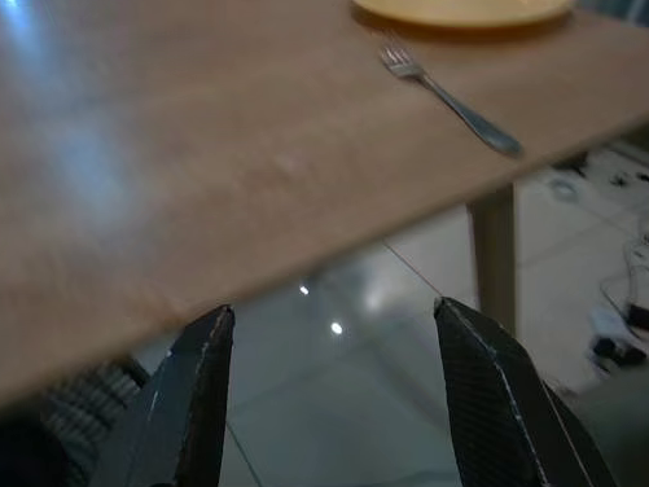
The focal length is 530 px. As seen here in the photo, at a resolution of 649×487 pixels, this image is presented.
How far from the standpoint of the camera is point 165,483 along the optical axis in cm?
6.3

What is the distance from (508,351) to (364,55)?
39.4cm

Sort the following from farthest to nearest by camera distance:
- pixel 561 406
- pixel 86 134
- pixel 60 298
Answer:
pixel 86 134 → pixel 60 298 → pixel 561 406

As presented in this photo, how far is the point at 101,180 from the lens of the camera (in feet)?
1.022

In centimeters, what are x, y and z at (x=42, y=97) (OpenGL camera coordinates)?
(-22.1, 11.4, -40.7)

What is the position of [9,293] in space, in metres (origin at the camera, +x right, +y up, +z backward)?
(-0.147, -0.023, -0.241)

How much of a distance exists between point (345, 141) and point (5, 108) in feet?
0.874

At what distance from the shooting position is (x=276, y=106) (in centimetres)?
37.6

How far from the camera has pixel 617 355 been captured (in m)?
1.067

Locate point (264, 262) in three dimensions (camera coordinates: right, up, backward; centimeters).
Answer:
(-2.8, -0.9, -25.1)

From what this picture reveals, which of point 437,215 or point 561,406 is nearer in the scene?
point 561,406

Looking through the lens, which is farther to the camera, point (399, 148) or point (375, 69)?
point (375, 69)

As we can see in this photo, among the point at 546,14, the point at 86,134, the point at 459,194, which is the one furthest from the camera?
the point at 546,14

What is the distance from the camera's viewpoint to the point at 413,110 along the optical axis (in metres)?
0.363

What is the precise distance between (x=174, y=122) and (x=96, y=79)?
11.8 cm

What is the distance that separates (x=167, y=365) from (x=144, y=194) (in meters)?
0.213

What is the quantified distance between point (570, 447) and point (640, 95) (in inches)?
14.51

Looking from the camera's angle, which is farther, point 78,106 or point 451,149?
point 78,106

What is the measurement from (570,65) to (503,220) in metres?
0.165

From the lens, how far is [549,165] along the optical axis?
0.313 m

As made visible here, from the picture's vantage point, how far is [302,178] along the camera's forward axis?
30.5 centimetres

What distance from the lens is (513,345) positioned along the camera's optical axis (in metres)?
0.091

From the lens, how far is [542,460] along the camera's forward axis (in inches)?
2.66
